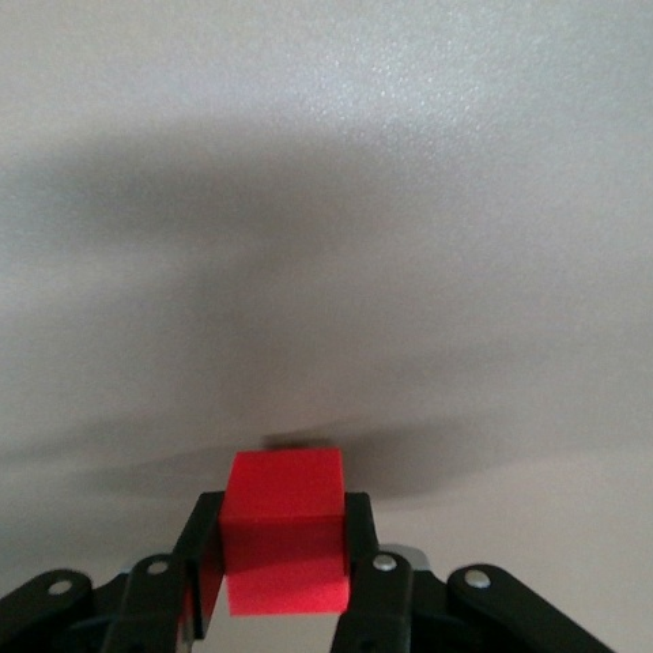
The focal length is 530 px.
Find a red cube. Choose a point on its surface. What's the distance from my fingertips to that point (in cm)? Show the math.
Where the fingertips would meet: pixel (284, 520), depth ≈ 16.4 cm
Red cube: pixel (283, 506), depth ≈ 14.5 cm
Ahead = object depth − fingertip depth = 14.5 − 16.4 = -1.9 cm
Right of the fingertips ≈ 0.1 cm
Down from the fingertips ≈ -1.1 cm
Distance = √(ahead² + right² + down²) = √((-1.9)² + 0.1² + (-1.1)²) = 2.2 cm
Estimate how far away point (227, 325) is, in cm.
17.0
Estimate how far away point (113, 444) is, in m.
0.183
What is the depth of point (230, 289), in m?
0.166
